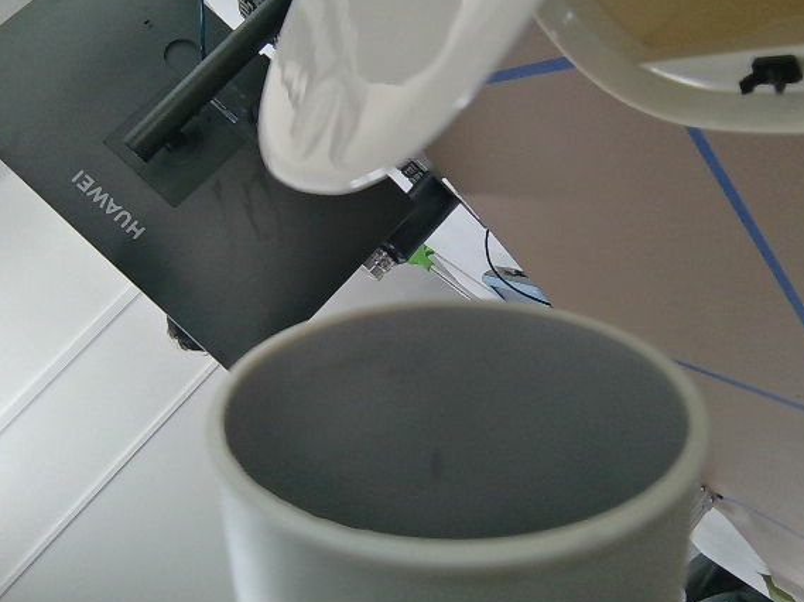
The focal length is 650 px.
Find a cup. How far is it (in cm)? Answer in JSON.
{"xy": [444, 461], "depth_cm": 15.1}
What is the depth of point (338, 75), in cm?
11.9
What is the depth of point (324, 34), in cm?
13.6
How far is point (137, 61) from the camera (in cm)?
82.1
